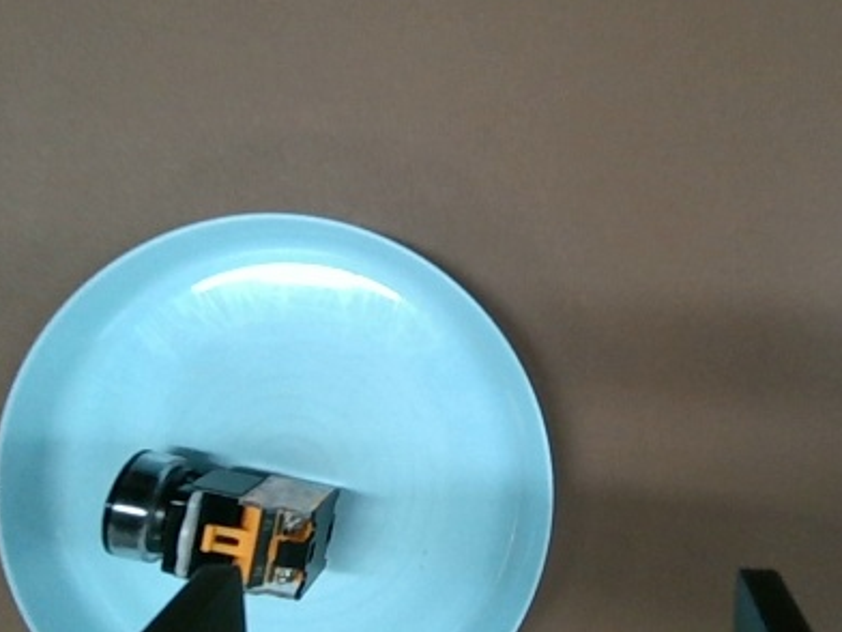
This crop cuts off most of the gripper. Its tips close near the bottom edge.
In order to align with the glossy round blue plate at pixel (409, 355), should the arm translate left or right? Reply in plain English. To grasp the glossy round blue plate at pixel (409, 355), the jaws have to slide left.
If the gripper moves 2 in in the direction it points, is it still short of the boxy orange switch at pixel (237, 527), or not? yes
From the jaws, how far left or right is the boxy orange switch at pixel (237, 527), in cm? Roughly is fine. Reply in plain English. The side offset from the fingertips to the boxy orange switch at pixel (237, 527) works out to 8 cm to the left.
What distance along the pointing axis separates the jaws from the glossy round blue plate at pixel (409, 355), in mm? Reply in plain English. Along the gripper's pointing direction, the glossy round blue plate at pixel (409, 355) lies ahead of the fingertips by 126 mm.
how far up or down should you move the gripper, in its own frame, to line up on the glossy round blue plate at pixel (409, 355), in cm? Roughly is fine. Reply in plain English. For the arm to point straight at the glossy round blue plate at pixel (409, 355), its up/down shift in the end effector's frame is 3 cm up.
